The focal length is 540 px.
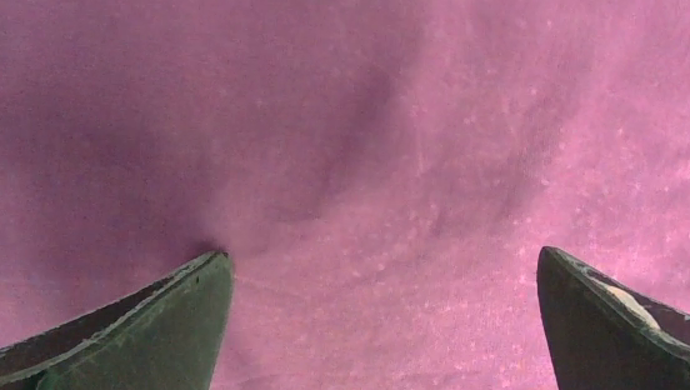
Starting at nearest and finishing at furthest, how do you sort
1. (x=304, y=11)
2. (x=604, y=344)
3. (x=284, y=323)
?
(x=604, y=344), (x=304, y=11), (x=284, y=323)

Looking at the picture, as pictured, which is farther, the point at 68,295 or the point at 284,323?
the point at 284,323

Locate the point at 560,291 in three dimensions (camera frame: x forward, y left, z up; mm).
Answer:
(123, -50, -23)

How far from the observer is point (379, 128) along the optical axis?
15.3 centimetres

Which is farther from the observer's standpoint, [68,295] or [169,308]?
[68,295]

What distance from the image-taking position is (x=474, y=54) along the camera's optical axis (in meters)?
0.156

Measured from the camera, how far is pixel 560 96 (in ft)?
0.564

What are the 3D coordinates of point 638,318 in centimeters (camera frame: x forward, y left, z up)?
(9.0, -5.1, -2.1)

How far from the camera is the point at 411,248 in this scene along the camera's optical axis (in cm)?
17.1

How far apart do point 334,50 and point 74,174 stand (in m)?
0.070

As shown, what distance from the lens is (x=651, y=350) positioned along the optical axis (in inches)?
3.18

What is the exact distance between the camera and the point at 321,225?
0.517ft

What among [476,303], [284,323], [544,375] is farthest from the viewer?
[544,375]

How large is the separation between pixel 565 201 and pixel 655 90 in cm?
5.2

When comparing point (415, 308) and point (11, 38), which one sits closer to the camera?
point (11, 38)

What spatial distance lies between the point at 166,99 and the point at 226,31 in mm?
22

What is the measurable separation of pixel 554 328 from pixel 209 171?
95 millimetres

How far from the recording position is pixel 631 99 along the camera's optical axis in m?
0.183

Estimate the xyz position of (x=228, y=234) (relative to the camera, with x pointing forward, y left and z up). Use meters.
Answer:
(0.149, 0.031, -0.011)

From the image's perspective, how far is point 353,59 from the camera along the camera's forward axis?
144mm

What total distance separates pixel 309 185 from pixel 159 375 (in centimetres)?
6.4

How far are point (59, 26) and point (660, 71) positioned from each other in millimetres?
185

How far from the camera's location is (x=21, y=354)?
0.084m
